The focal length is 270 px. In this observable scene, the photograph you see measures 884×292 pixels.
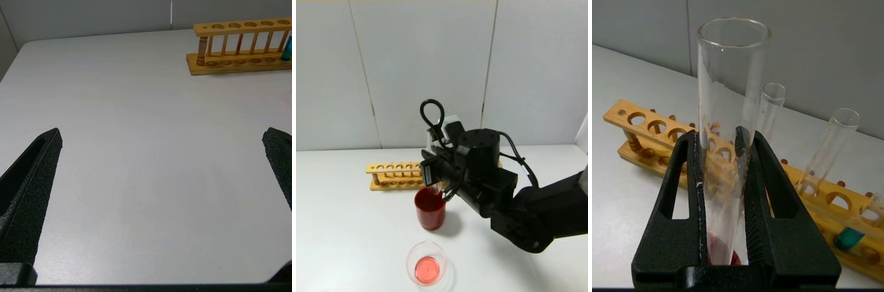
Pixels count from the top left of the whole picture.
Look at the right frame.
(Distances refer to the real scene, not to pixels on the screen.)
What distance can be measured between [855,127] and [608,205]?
293 millimetres

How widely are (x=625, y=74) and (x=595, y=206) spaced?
0.292 metres

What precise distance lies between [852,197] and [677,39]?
0.384 meters

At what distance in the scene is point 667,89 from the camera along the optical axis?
1.584 ft

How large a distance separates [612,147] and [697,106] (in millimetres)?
159

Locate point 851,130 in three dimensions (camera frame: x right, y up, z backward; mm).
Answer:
(73, 10, -187)

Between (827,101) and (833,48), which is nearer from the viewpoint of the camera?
(833,48)

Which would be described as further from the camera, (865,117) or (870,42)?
(865,117)

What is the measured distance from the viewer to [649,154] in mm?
367

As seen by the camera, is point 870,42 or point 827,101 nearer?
point 870,42

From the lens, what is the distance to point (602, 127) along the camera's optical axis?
1.341 feet

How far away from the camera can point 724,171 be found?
0.117 m

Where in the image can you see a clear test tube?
(733, 81)

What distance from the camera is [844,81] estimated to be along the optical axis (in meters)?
0.401

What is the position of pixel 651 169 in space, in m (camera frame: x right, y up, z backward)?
(-0.121, -0.033, -0.353)

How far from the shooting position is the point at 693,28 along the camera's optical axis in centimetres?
44.0

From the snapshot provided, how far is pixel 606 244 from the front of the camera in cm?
29.1

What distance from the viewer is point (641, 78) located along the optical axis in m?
0.499
